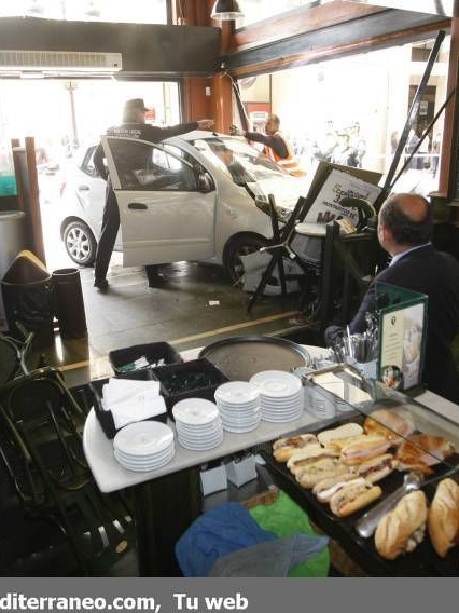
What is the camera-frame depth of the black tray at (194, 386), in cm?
215.1
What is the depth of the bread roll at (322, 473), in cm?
168.8
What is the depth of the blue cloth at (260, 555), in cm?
139.1
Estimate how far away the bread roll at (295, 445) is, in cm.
184.8
